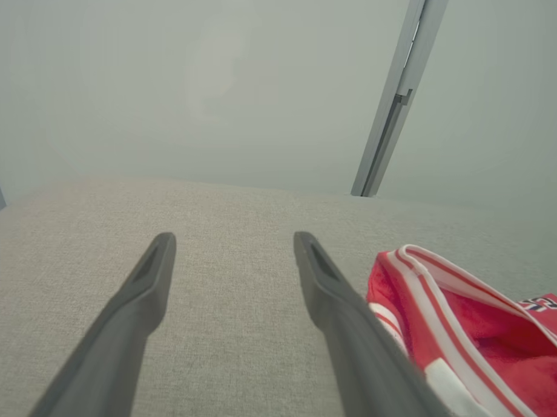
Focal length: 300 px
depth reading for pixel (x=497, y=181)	78 centimetres
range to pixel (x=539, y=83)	67 centimetres
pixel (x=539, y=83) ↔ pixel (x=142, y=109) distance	85 centimetres
